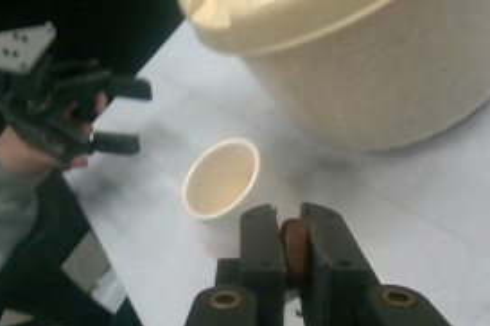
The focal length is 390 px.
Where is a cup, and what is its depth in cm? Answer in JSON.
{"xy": [218, 199], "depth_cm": 29.7}
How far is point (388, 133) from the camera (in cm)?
24.1
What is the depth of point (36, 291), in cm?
50.9
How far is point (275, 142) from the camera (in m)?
0.352
